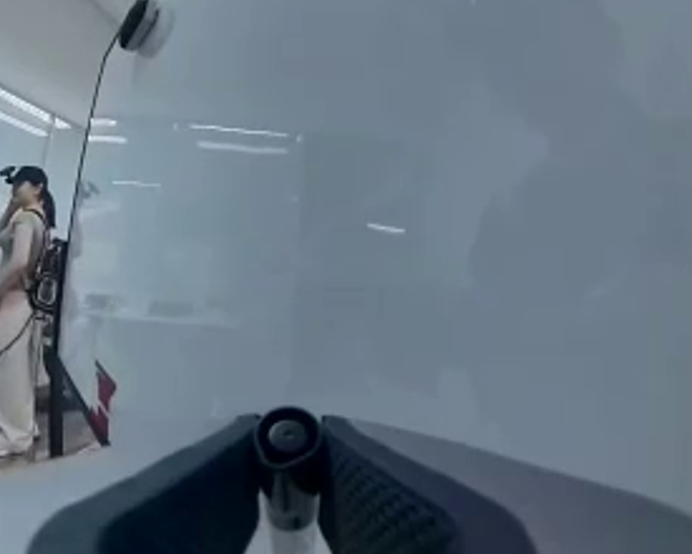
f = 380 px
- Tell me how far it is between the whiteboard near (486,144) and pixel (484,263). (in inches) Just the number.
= 1.9
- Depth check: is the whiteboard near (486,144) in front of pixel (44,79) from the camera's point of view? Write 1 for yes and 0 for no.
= 1
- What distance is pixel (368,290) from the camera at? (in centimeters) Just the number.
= 18.7
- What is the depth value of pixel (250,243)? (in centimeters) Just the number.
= 26.0
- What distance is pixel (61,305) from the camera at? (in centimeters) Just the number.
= 86.7
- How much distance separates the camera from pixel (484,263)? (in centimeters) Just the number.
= 14.8
